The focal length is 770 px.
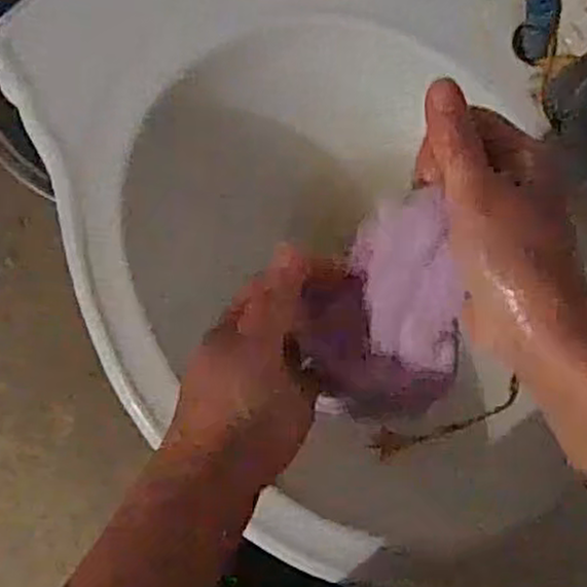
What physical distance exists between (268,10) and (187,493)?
32.4 cm

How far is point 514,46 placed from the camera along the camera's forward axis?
51.1 centimetres

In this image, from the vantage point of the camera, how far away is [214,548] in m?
0.389

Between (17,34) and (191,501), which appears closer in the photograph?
(191,501)

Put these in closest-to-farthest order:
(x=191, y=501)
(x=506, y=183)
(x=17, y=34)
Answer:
(x=506, y=183) < (x=191, y=501) < (x=17, y=34)

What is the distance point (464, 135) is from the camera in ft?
1.093

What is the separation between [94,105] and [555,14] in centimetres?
31.3

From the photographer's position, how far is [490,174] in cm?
33.4

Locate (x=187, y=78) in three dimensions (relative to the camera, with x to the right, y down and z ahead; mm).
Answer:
(-72, -147, 528)

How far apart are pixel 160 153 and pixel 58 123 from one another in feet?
0.225

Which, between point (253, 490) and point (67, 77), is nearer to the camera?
point (253, 490)

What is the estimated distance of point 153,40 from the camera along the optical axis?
0.523 meters

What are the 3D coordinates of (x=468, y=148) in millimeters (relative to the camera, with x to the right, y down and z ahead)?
(77, -64, 334)

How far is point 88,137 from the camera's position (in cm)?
52.1

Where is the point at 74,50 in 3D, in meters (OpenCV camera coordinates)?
(-0.145, -0.161, 0.516)

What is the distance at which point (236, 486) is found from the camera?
40.0 cm

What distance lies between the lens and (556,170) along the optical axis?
1.076ft

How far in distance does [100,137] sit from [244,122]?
0.098m

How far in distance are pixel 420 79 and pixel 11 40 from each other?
275mm

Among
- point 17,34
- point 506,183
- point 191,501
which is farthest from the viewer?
point 17,34

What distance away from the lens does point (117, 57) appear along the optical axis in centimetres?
52.1

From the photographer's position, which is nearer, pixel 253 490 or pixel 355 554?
pixel 253 490

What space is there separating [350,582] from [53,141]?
34.6 centimetres
